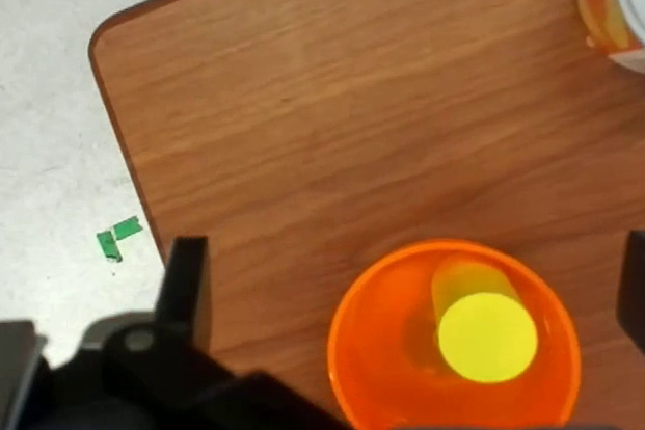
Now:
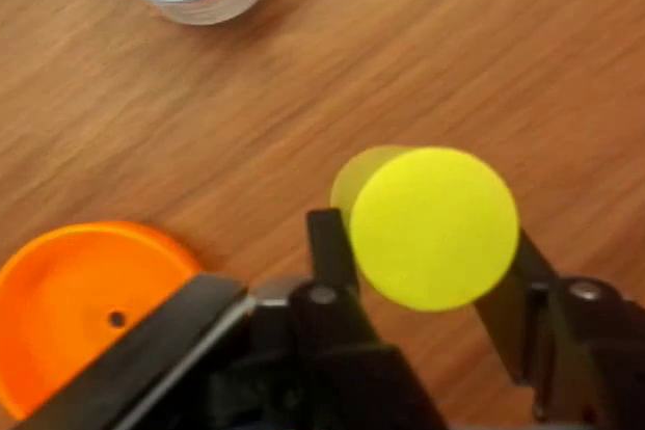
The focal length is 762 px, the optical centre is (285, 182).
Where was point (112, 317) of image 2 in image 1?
hidden
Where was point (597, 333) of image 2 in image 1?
on the gripper
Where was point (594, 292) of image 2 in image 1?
on the gripper
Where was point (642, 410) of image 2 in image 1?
on the gripper
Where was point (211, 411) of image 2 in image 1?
on the gripper
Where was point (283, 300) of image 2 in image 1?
on the gripper
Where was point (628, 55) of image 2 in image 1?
out of view
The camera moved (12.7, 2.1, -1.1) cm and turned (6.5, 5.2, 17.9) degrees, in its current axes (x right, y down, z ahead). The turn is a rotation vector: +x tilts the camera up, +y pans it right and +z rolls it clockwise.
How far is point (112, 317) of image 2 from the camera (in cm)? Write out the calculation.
Match in image 1: hidden, so can't triangulate
Depth ≈ 31.2 cm
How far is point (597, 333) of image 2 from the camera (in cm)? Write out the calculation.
Match in image 1: it moves with the camera, so can't triangulate
Depth ≈ 11.6 cm
